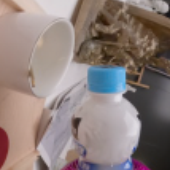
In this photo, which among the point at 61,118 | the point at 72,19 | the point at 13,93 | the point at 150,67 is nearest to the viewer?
the point at 13,93

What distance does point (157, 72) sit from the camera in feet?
6.98

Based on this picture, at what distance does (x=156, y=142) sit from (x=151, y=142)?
0.326 ft

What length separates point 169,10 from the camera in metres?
2.07

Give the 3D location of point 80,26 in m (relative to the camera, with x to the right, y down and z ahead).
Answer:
(-0.014, -0.128, 0.282)

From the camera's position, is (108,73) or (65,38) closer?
(108,73)

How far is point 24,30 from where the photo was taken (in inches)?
3.92

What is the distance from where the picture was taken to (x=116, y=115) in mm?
87

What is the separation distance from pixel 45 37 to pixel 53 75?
0.05 m

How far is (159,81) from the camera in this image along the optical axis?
2.17m

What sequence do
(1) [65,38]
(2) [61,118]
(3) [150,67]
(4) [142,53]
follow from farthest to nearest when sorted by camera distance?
(3) [150,67] > (2) [61,118] > (4) [142,53] > (1) [65,38]

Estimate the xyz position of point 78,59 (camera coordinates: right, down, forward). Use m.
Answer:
(-0.018, -0.067, 0.359)

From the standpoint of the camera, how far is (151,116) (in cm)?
221.3

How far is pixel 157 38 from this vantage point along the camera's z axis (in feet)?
1.64

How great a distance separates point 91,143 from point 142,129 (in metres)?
2.51

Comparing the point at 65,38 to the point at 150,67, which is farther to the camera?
the point at 150,67

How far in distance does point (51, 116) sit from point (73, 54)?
0.503 ft

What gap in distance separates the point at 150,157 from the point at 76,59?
106.45 inches

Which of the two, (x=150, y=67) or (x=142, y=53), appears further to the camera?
(x=150, y=67)

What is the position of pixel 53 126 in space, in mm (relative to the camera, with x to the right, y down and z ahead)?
(-97, 119, 394)

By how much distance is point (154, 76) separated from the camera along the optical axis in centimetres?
218.8

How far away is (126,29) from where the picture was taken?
12.96 inches

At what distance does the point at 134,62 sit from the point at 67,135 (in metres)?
0.40
